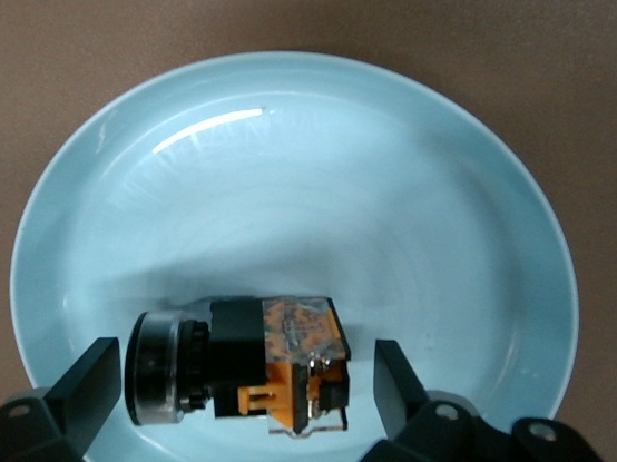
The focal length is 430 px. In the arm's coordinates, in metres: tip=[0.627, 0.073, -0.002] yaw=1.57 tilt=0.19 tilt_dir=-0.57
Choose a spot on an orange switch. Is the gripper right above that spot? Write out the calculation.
Orange switch: pixel (250, 367)
Spot straight below the gripper: (247, 362)
Offset right in the picture ≈ 0.007 m
Offset up in the picture ≈ 0.021 m
Picture right, in the arm's axes = (cos(yaw), sin(yaw)) = (cos(1.57), sin(1.57)) = (0.001, 1.000)
Picture up, in the arm's axes = (-sin(yaw), cos(yaw)) = (-1.000, 0.001)
Move = offset right × picture right + offset up × picture up = 0.007 × (0.001, 1.000) + 0.021 × (-1.000, 0.001) = (-0.021, 0.007) m
New position = tip + move = (0.627, 0.073) + (-0.021, 0.007) = (0.606, 0.080) m
Distance to move = √((-0.021)² + 0.007²) = 0.022 m
Lined up (within 0.02 m)? 0.022 ≥ 0.02, so no
